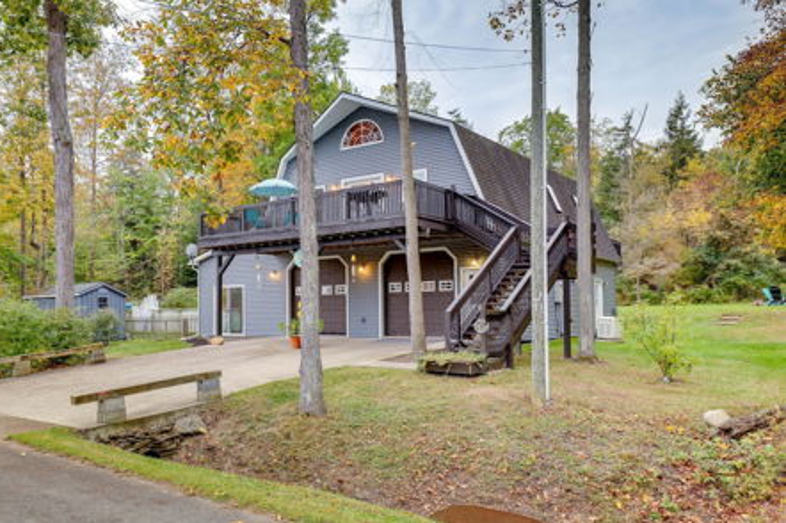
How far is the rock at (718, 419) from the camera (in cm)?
611.5
